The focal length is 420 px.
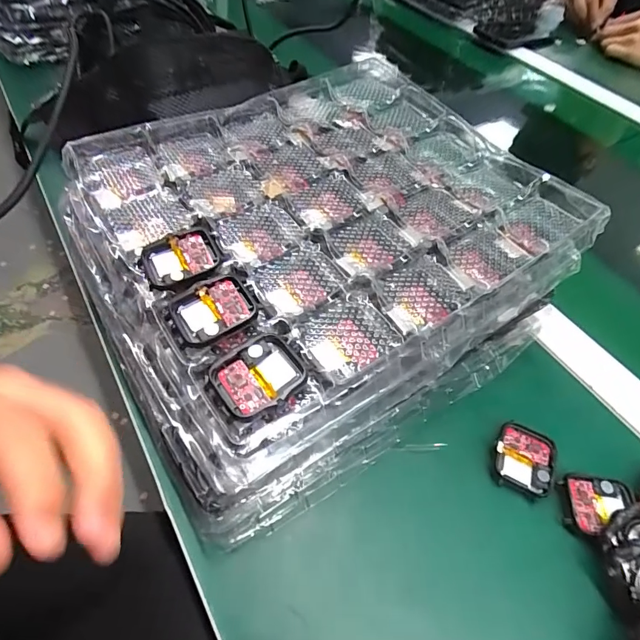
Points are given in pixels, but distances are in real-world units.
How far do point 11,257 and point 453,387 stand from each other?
1.436 meters

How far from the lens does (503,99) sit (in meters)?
0.957

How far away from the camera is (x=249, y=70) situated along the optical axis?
444 millimetres

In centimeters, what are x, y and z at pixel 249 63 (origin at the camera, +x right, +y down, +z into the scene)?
(-7.4, -26.8, 43.6)

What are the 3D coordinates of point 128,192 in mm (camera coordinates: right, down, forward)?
(-138, -92, 300)

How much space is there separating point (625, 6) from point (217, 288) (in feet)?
3.582

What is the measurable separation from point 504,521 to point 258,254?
0.758 feet

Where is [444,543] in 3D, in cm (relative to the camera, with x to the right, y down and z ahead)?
(7.8, 13.9, 25.9)

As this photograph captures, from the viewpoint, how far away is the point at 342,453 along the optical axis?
0.837ft

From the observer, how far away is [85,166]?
29.7 centimetres

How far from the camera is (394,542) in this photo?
0.841ft

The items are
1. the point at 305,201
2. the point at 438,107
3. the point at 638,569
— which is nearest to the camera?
the point at 638,569

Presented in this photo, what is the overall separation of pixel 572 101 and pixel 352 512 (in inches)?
42.71

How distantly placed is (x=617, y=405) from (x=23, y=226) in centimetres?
158.4

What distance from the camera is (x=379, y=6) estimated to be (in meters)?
0.903

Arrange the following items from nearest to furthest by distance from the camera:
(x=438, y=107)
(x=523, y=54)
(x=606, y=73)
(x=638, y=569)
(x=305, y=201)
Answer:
(x=638, y=569) → (x=305, y=201) → (x=438, y=107) → (x=523, y=54) → (x=606, y=73)

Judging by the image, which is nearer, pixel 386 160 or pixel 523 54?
pixel 386 160

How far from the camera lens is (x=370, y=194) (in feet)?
1.016

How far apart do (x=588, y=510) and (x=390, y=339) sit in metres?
0.167

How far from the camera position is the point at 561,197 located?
1.017 ft

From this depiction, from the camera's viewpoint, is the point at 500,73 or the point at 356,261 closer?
the point at 356,261

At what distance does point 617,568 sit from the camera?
22.9 cm
